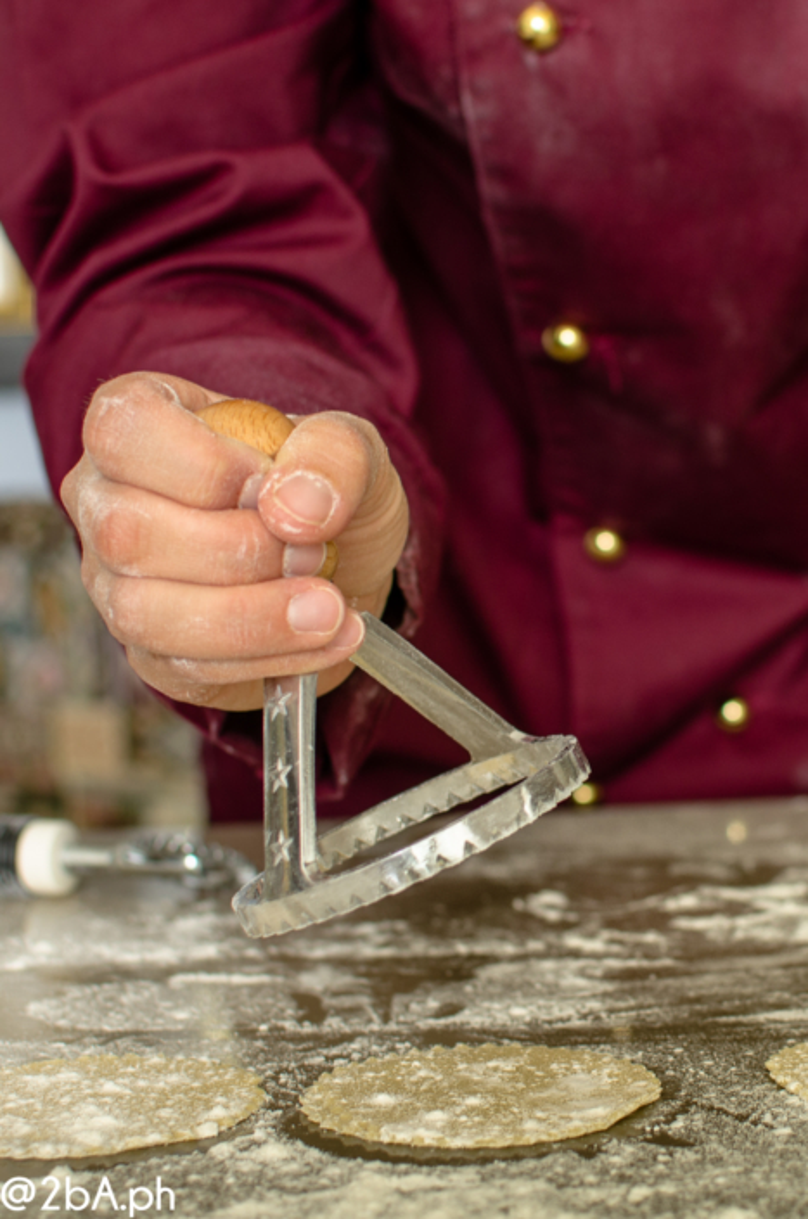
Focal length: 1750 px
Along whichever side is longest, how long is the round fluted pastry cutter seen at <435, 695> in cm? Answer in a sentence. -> Along its longest axis, the round fluted pastry cutter seen at <435, 695> measures 11.8 cm.
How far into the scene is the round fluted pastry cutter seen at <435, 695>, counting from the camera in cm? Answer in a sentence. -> Along the camera's viewing axis, the round fluted pastry cutter seen at <435, 695> is 42.9 cm out.
